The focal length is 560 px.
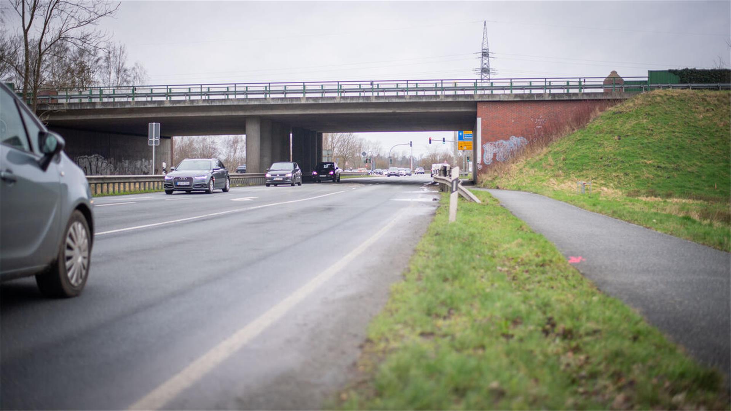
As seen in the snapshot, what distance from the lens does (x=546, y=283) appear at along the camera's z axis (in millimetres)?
5895

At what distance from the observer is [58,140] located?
195 inches

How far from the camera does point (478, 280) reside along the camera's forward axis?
226 inches

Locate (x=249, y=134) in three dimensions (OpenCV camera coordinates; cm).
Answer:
(-947, -585, 4628)

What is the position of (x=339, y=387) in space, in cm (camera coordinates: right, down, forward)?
(-14, 101, 312)

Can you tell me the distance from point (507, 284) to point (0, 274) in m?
4.46

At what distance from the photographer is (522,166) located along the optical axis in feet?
118

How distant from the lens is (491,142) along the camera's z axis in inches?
1596

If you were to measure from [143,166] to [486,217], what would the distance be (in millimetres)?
54193

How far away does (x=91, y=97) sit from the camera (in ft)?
141

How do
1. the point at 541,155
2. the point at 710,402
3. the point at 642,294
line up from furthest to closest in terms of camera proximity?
the point at 541,155, the point at 642,294, the point at 710,402

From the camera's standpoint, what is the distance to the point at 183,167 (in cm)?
2809

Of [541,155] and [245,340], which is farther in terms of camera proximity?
[541,155]

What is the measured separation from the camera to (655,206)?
18297mm

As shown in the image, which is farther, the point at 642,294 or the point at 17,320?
the point at 642,294

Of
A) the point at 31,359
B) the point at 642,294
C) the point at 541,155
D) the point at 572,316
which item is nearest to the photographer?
the point at 31,359

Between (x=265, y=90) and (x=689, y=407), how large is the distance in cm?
4172

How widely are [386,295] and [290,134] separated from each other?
5377 centimetres

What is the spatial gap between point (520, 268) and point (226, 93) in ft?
128

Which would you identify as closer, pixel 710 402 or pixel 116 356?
pixel 710 402

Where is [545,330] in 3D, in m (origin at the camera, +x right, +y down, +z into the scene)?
(1.32, 0.92, 4.15)

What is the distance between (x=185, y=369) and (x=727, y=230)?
11640 mm

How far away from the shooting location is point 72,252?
530cm
